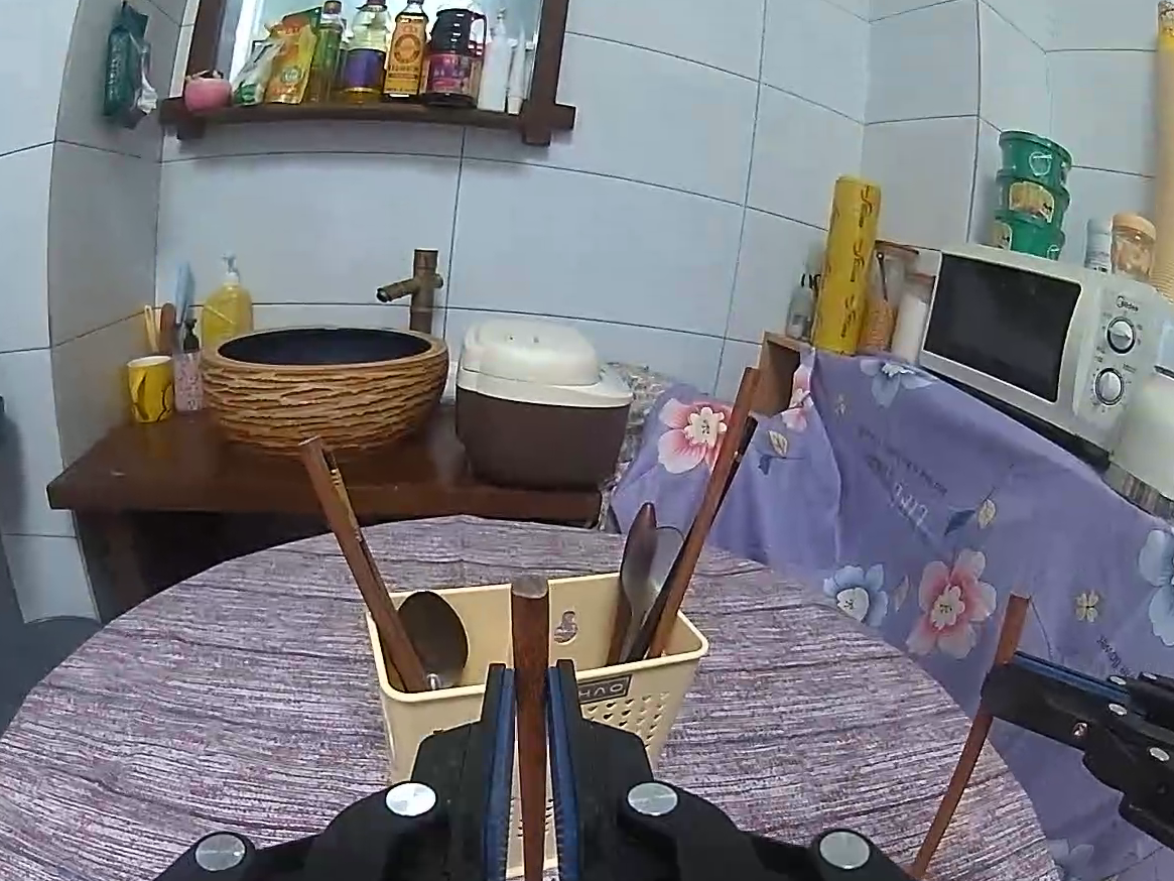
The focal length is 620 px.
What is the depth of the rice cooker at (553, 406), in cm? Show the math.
Real size ≈ 21.7 cm
Edges: (457, 395), (627, 415)
Size in pixels = sqrt((627 - 457)^2 + (415 - 395)^2) = 171 px
Depth = focal length * real size / size in pixels = 620 * 21.7 / 171 = 78.7 cm
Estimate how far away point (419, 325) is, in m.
1.06
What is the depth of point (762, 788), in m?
0.37
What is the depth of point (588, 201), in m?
1.08
